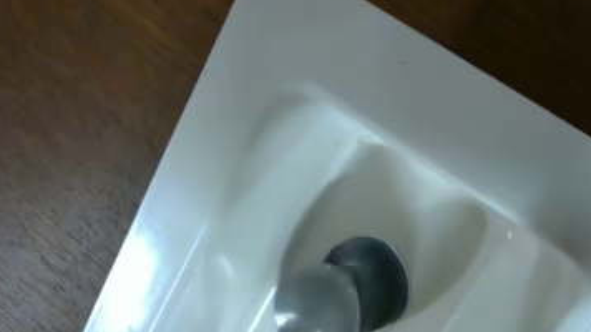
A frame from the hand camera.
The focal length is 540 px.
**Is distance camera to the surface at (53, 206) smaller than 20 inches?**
yes

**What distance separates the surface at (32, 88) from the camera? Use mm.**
approx. 210 millimetres

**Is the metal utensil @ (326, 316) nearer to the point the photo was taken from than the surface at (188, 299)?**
yes

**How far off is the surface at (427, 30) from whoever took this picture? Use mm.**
approx. 152 millimetres

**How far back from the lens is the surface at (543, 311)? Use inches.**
approx. 5.5 inches

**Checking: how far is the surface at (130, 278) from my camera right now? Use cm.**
approx. 14.4 centimetres

